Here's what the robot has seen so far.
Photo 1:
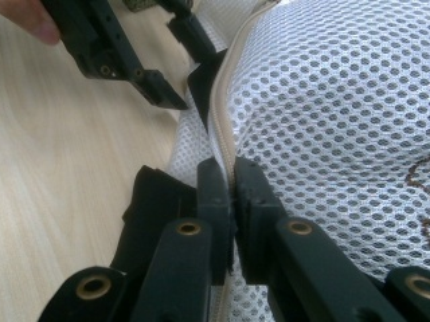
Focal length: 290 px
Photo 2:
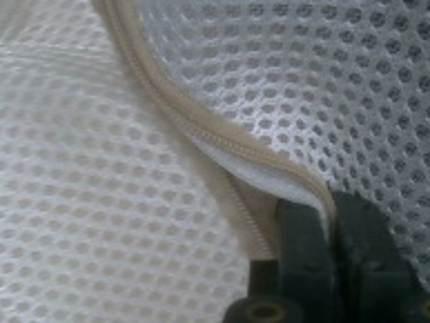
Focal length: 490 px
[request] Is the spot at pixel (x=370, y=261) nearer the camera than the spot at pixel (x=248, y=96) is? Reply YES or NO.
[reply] YES
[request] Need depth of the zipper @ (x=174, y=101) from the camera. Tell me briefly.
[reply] Looks like 9.9 centimetres.
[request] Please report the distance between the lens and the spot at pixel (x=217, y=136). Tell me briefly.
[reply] Maybe 9.7 centimetres.
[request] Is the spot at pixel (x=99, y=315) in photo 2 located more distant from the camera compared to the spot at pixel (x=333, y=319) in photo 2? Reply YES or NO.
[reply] YES
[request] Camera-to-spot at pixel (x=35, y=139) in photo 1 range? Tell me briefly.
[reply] 20.8 centimetres or so.
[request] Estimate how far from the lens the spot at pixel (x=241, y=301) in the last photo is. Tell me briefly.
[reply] 6.9 centimetres from the camera.
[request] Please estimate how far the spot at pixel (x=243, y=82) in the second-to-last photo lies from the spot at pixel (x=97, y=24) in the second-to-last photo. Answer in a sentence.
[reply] It comes to 8.7 centimetres.
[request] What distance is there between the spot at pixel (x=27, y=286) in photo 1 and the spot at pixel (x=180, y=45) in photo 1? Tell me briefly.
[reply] Roughly 21.4 centimetres.
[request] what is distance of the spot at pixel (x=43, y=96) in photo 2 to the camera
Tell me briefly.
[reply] 10.6 centimetres or so.
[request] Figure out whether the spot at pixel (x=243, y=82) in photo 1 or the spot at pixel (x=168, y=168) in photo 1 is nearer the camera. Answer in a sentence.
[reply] The nearer one is the spot at pixel (x=243, y=82) in photo 1.
